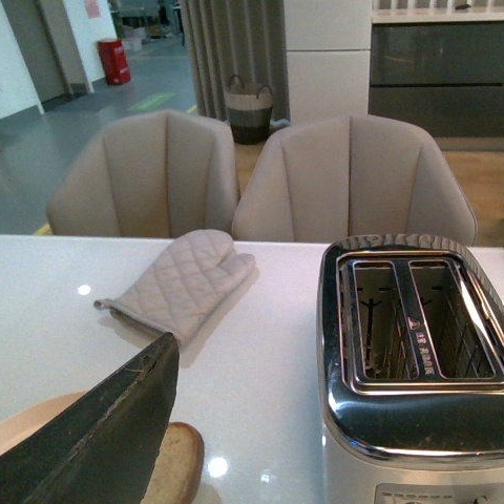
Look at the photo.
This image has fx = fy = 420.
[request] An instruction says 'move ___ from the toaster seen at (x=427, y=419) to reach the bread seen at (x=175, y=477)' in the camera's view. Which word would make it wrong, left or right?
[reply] right
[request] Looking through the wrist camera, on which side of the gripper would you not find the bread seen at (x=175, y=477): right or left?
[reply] right
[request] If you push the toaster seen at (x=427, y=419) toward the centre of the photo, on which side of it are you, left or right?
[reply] right
